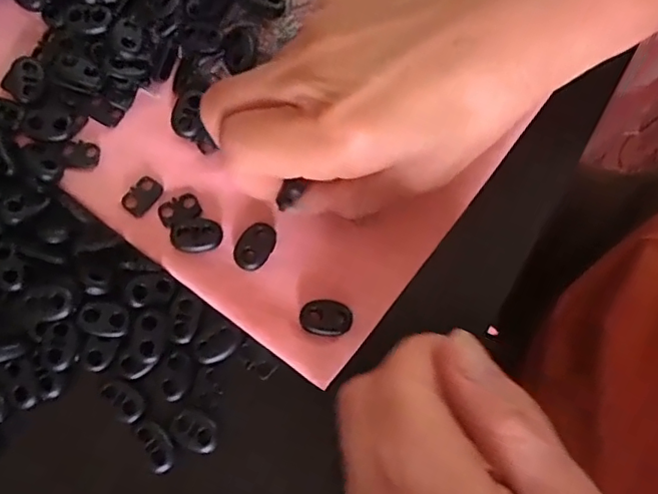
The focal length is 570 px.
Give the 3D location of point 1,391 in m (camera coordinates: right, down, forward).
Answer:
(-0.136, 0.060, 0.231)

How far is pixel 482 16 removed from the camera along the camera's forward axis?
0.184m

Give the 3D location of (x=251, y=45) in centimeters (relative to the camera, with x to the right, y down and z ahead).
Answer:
(-3.6, -9.3, 26.2)

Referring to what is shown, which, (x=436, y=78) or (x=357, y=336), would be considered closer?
(x=436, y=78)

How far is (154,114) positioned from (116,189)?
0.039 meters

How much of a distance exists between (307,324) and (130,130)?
11.9 centimetres

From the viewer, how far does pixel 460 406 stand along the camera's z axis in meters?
0.164

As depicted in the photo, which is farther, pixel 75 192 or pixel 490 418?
pixel 75 192

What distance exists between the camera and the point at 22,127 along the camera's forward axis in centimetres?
24.8

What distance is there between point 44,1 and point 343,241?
0.568 feet

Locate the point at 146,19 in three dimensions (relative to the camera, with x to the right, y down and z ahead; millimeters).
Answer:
(-83, -103, 256)

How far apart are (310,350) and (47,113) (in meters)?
0.157

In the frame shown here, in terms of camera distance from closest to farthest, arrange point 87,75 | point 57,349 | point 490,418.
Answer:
point 490,418 < point 57,349 < point 87,75

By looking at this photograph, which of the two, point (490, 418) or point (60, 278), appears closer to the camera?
point (490, 418)

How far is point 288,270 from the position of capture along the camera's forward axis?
247 millimetres

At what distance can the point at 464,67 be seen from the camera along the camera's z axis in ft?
0.601

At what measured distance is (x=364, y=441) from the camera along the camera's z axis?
0.541 feet

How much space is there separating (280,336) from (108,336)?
2.75 inches

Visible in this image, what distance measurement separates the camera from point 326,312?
241 millimetres

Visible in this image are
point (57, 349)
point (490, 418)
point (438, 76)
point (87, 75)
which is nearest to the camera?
point (490, 418)

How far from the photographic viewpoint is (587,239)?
0.464 metres

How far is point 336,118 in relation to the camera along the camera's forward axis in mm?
180

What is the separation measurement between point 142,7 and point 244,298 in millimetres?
140
